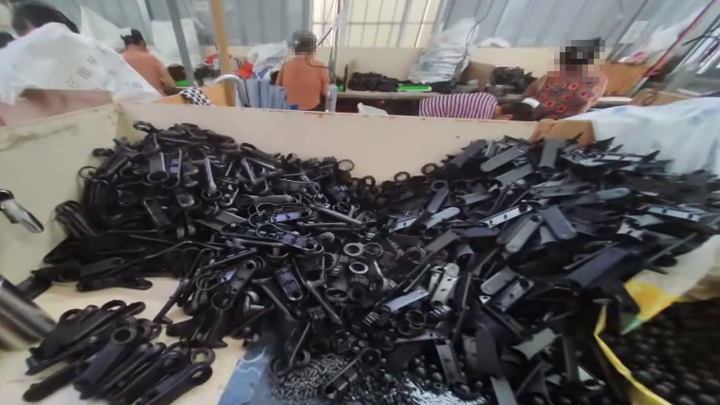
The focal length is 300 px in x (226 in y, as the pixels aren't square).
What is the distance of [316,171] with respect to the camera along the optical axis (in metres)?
0.580

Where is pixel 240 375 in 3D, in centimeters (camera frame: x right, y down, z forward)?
(-14.4, 28.2, 30.8)

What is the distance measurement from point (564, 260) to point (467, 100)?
2250 mm

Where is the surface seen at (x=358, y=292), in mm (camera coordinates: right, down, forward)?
(-3, 175, 424)

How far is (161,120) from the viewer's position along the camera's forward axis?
20.97 inches

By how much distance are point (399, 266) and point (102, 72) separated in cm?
80.6

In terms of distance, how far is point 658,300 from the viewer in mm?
388

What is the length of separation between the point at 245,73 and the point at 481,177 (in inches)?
111.57

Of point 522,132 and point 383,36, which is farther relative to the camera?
point 383,36

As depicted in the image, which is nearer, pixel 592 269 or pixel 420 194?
pixel 592 269

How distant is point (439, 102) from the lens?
2493 millimetres

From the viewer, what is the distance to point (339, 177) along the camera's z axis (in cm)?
59.7

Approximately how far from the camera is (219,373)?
0.306 metres

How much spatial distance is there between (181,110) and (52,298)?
1.586 feet

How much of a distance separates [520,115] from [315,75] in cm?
136.4

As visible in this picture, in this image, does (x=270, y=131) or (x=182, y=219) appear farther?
(x=270, y=131)

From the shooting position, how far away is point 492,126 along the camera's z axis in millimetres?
585

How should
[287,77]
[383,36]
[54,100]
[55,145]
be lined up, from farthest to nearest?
[383,36] → [287,77] → [54,100] → [55,145]

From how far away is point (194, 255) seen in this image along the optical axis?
420mm

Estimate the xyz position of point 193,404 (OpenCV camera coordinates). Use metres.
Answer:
(-0.185, 0.304, 0.266)

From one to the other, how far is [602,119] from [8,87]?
101.9cm

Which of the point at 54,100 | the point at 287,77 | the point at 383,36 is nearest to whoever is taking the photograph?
the point at 54,100

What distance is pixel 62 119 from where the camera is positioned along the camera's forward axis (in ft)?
1.379
